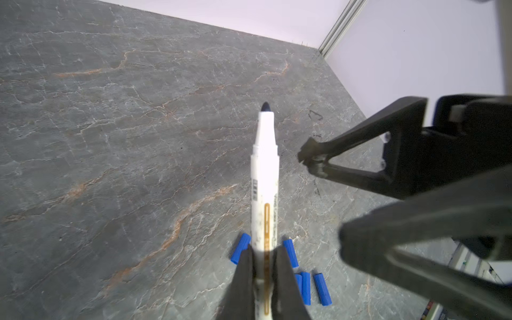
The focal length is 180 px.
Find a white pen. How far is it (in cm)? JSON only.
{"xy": [264, 158], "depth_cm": 8.1}
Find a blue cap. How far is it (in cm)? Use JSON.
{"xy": [244, 238], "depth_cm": 23.8}
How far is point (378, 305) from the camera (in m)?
0.283
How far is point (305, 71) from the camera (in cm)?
55.4
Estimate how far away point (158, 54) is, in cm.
34.0
